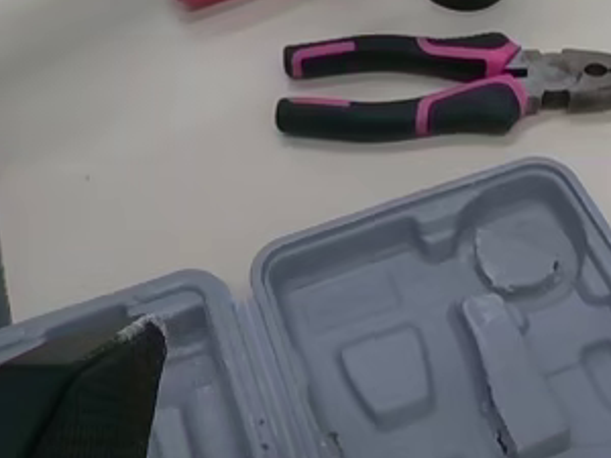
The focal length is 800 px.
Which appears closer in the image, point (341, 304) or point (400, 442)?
point (400, 442)

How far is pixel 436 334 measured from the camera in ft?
0.86

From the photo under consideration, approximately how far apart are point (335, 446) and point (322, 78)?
0.17m

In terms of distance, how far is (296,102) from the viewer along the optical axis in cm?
32.4

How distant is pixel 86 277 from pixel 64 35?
14.6cm

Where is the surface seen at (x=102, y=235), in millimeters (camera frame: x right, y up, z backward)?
(-79, -3, -320)

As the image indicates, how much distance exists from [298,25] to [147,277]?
145 millimetres

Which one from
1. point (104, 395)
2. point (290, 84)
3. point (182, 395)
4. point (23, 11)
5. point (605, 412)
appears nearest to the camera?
point (104, 395)

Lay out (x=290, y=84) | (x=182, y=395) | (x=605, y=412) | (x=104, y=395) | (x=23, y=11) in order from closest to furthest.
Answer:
(x=104, y=395), (x=605, y=412), (x=182, y=395), (x=290, y=84), (x=23, y=11)

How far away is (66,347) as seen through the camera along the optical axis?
3.41 inches

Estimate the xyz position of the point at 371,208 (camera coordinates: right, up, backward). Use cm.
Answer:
(2.4, 0.7, -28.5)

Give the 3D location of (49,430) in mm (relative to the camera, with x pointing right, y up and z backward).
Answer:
(-22, -17, -70)

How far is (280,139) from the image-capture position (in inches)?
13.15

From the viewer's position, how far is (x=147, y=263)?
30.7 cm

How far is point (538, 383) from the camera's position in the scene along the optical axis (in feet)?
0.79

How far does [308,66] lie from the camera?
1.120ft

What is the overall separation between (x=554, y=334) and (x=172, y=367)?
0.420ft

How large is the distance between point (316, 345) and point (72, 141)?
0.16 m

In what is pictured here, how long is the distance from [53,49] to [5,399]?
347mm

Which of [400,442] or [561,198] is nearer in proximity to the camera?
[400,442]

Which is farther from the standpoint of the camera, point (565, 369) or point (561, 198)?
point (561, 198)

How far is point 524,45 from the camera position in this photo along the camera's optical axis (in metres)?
0.35

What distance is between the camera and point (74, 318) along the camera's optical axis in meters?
0.27
